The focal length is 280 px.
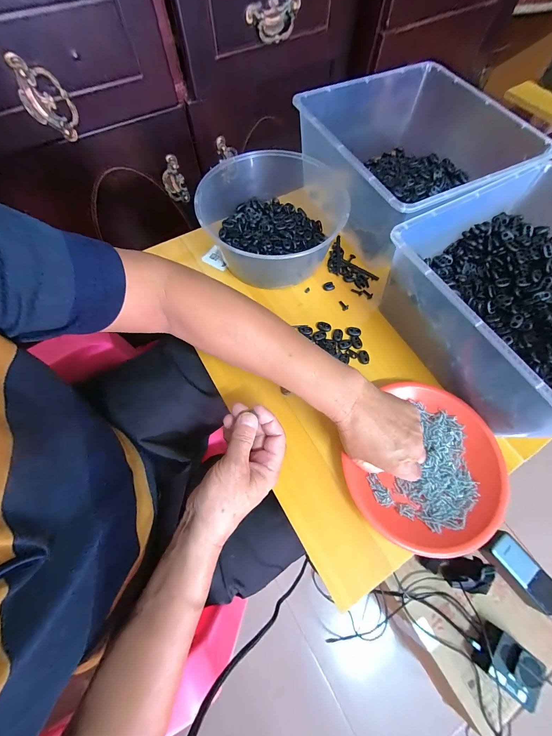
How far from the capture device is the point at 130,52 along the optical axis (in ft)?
1.19

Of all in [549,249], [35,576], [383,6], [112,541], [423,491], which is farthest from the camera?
[383,6]

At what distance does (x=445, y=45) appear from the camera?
555 mm

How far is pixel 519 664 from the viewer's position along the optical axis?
45.8 centimetres

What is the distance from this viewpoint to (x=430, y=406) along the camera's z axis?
0.39 m

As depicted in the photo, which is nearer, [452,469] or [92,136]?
[452,469]

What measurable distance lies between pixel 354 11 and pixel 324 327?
51.4 cm

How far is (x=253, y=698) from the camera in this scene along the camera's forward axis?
0.94 m

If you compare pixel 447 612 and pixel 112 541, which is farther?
pixel 447 612

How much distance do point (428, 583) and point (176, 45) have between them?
986 millimetres

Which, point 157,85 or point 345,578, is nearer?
point 345,578

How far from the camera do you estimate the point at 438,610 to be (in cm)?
52.5

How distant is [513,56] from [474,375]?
1.62m

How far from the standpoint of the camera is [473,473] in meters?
0.36

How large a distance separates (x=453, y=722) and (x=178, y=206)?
1.25 metres

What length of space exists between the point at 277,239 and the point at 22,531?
0.47 m

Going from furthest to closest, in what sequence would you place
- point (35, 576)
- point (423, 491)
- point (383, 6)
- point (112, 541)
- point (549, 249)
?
point (383, 6) → point (549, 249) → point (423, 491) → point (112, 541) → point (35, 576)

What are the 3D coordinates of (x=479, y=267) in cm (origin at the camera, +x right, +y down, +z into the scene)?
(31.4, -15.7, 42.2)

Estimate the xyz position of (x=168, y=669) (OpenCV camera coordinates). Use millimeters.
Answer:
(-90, 252, 247)

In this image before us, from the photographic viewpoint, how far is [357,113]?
0.50 metres

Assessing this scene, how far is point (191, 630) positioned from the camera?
259 millimetres

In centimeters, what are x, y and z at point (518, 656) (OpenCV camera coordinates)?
(40.2, 47.4, 47.0)

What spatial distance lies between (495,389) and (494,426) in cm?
4.7
